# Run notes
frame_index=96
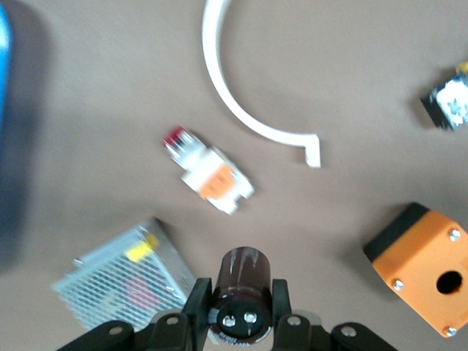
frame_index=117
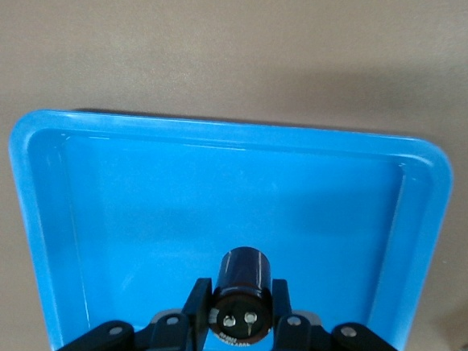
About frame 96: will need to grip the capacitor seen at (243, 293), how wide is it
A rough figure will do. 0.03 m wide.
